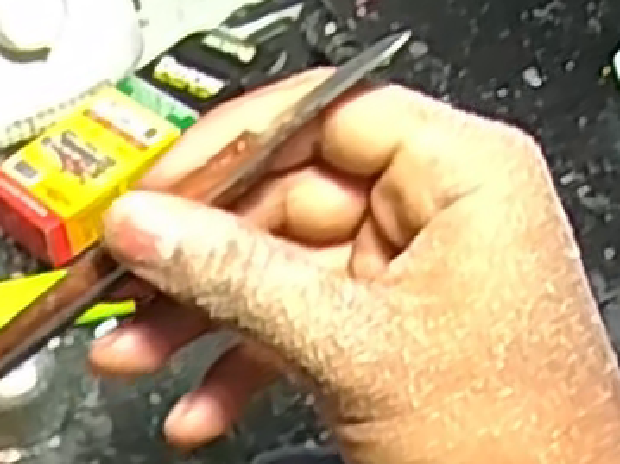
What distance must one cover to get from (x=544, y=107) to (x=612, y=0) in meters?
0.074

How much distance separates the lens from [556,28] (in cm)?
56.1

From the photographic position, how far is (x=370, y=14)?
1.850 ft

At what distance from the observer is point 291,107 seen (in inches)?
11.99

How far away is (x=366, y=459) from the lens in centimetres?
28.4

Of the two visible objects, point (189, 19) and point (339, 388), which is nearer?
point (339, 388)

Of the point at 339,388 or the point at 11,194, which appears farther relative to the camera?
the point at 11,194

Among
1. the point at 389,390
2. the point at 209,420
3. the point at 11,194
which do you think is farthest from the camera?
the point at 11,194

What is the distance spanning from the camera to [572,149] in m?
0.516

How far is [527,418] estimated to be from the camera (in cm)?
27.9

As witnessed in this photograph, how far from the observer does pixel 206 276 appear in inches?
11.44

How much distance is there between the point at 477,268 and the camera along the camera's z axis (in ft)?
0.932

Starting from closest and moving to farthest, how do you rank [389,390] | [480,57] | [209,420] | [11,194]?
[389,390]
[209,420]
[11,194]
[480,57]

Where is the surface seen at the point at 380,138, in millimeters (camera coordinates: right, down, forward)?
(16, -22, 299)

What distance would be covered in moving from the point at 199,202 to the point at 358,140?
3.9 centimetres

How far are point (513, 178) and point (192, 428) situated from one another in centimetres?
9.8

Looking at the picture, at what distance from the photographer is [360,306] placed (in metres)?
0.283

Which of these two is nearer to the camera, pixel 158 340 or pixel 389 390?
pixel 389 390

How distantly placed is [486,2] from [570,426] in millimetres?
322

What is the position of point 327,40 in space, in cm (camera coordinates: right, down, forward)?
(0.7, -7.9, 53.7)

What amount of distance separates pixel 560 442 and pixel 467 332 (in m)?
0.031

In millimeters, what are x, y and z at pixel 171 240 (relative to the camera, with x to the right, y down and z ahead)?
(-31, 2, 293)

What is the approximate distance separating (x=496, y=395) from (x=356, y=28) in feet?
1.011
